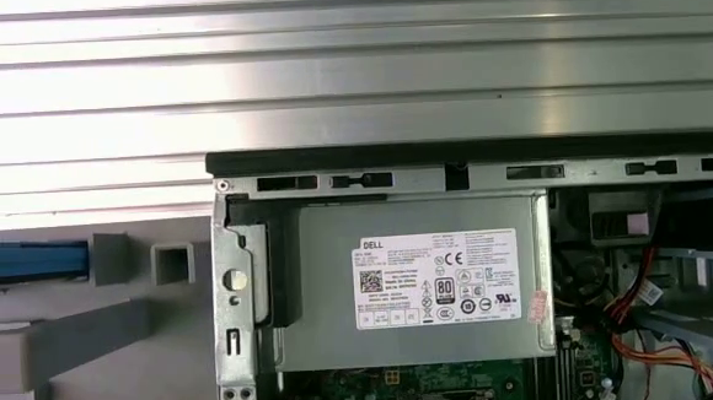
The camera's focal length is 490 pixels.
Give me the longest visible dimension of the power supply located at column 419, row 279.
Roughly 4.5in
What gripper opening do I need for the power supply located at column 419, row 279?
Roughly 3.0in
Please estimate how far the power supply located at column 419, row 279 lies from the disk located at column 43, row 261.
Roughly 9.4in
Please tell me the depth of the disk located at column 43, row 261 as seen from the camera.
Roughly 11.6in
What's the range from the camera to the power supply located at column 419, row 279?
Roughly 8.9in
